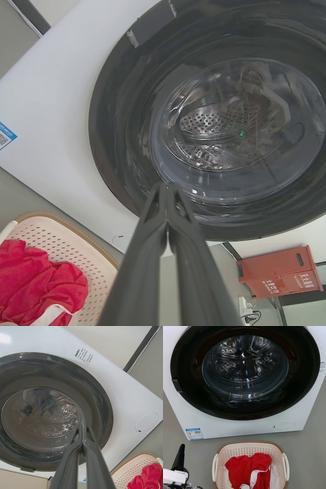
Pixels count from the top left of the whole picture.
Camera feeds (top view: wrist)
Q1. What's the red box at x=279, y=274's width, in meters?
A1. Approximately 0.446 meters.

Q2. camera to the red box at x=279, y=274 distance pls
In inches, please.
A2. About 50.8 inches from the camera.

